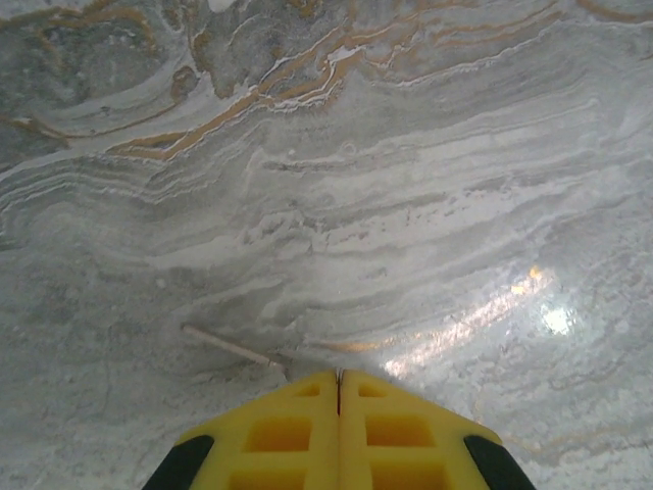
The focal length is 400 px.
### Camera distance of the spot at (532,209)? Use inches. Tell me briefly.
Looking through the camera, the spot at (532,209) is about 5 in away.

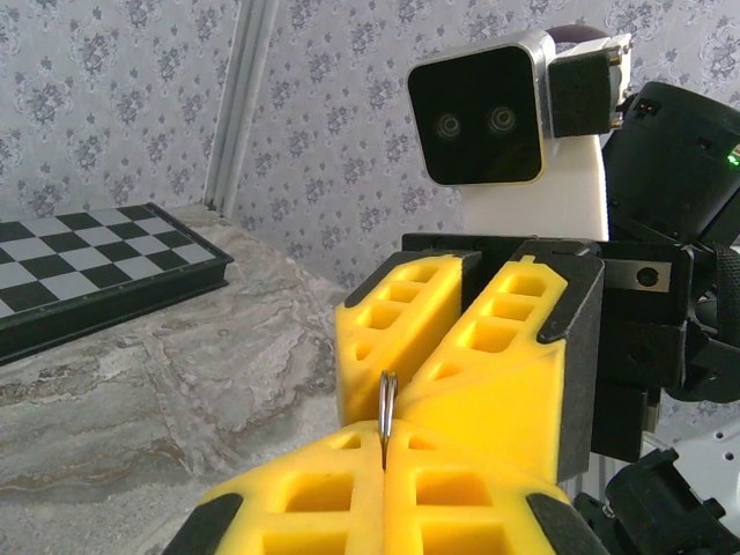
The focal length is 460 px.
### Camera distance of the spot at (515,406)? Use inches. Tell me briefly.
Looking through the camera, the spot at (515,406) is about 4 in away.

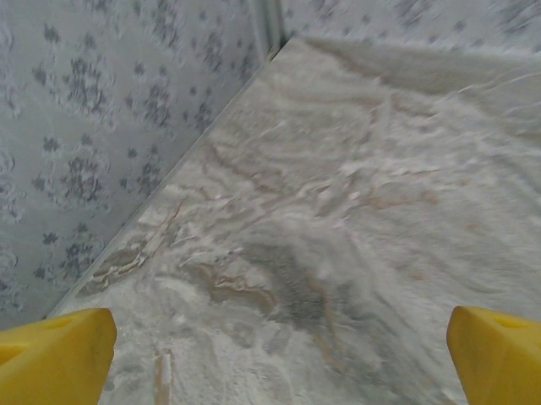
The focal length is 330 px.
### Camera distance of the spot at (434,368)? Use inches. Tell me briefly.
Looking through the camera, the spot at (434,368) is about 8 in away.

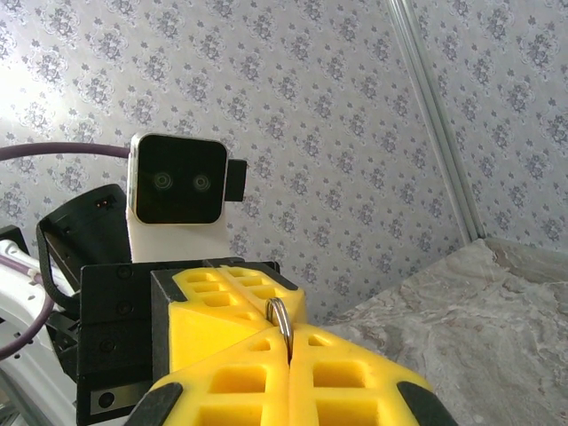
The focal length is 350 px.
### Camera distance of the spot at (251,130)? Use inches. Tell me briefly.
Looking through the camera, the spot at (251,130) is about 29 in away.

